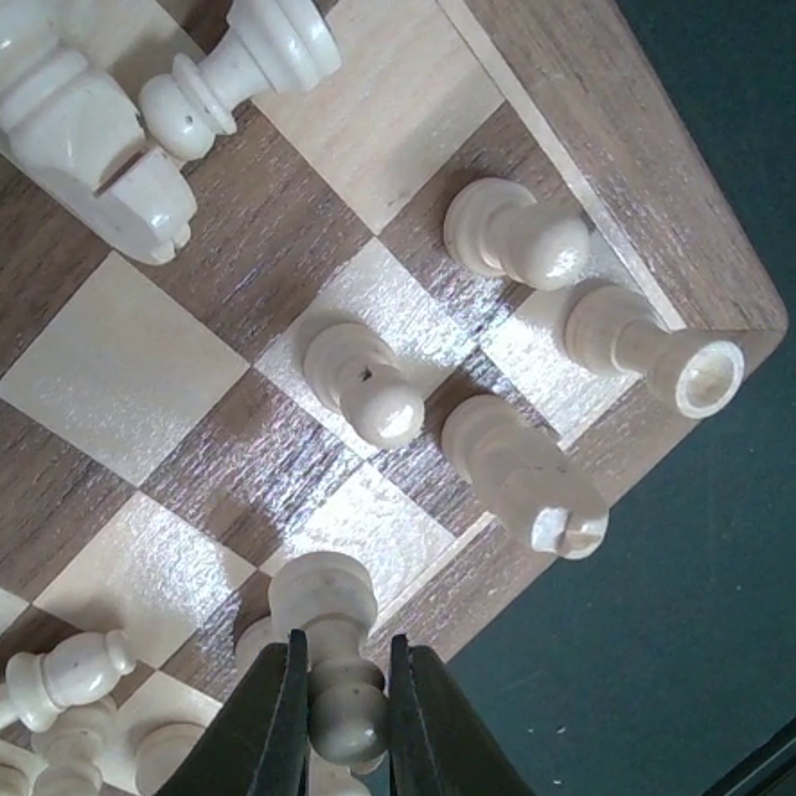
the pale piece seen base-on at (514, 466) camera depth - 116 millimetres.
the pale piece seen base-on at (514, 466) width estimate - 16 millimetres.
